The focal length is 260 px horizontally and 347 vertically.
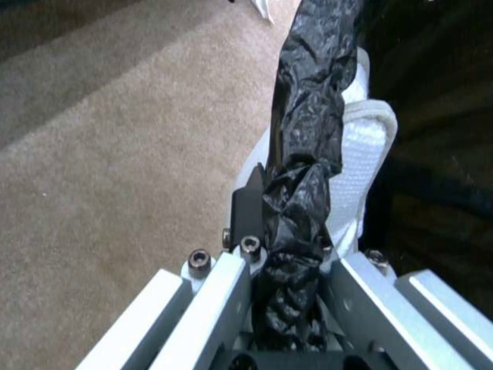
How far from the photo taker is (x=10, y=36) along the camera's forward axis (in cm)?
47.2

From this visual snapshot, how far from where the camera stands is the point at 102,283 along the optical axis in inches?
15.17

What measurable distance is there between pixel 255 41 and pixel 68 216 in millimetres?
623

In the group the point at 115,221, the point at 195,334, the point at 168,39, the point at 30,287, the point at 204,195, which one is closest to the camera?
the point at 195,334

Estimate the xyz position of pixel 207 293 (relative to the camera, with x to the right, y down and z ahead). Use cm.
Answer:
(-1.1, 2.4, 7.4)

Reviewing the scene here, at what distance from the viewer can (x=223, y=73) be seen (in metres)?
0.67

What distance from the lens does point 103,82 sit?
0.52m

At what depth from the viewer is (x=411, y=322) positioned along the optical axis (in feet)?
0.21

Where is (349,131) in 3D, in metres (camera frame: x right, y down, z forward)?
(0.053, -0.020, 0.131)

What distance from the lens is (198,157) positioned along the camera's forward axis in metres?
0.54

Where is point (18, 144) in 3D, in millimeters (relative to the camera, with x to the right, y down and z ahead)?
(-375, -50, 409)

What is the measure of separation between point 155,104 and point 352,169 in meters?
0.50

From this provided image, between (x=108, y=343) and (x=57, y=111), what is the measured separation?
0.52 meters

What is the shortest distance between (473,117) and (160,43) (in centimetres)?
62.0

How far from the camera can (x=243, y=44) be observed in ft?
2.49

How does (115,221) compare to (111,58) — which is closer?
(115,221)

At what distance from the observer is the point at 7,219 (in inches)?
14.42

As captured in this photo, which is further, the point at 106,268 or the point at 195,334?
the point at 106,268

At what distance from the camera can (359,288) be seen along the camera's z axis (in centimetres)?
7.6

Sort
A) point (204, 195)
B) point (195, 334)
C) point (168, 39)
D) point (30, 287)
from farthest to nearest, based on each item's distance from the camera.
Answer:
point (168, 39), point (204, 195), point (30, 287), point (195, 334)

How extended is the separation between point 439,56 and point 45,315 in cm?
49.4

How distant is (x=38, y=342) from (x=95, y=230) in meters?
0.13

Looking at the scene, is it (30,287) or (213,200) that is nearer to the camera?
(30,287)
